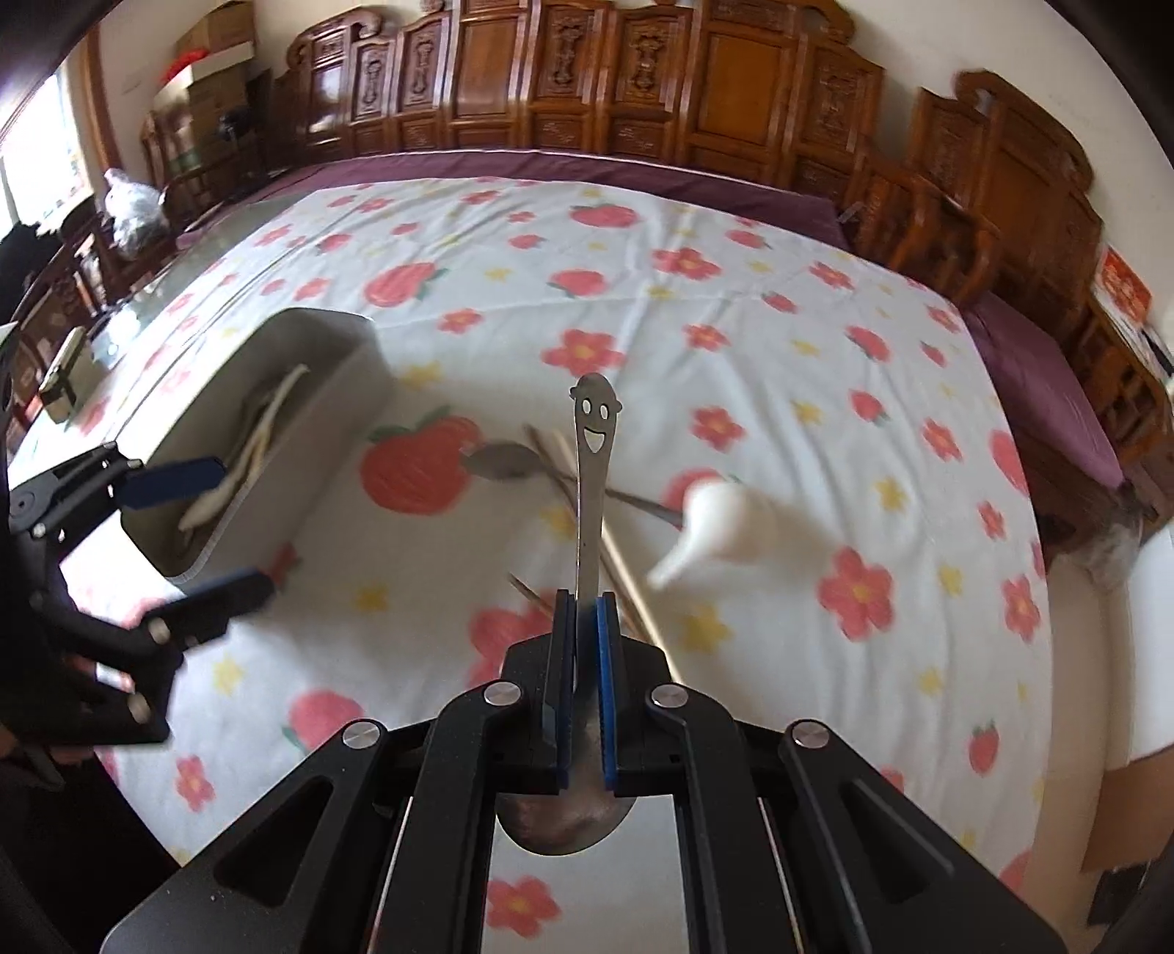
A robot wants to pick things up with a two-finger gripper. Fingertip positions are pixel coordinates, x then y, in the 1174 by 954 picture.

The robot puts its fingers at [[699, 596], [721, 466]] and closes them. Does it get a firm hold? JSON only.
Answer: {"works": true}

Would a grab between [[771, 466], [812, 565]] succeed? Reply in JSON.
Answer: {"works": false, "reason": "misses"}

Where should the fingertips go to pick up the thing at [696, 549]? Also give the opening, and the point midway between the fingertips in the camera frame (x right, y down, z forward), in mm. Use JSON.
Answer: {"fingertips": [[710, 476], [747, 578]], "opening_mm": 65, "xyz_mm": [78, 16, 238]}

